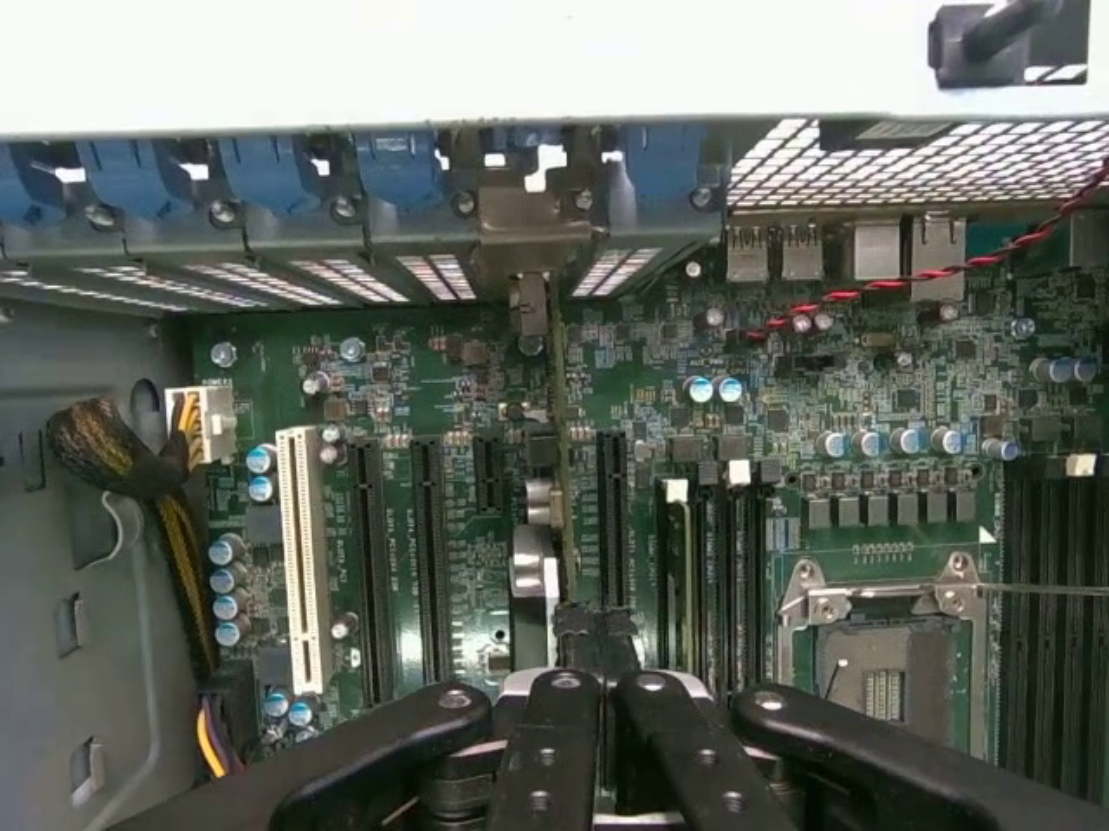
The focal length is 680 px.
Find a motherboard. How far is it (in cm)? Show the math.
Pixel: (822, 506)
Endpoints: (208, 514), (1097, 523)
Size in the image = sqrt((1097 - 208)^2 + (523 - 514)^2) = 889 px
Real size ≈ 30.8 cm
Depth = focal length * real size / size in the image = 680 * 30.8 / 889 = 23.6 cm
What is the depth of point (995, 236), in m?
0.23
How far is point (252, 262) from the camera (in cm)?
12.7
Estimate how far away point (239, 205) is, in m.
0.12
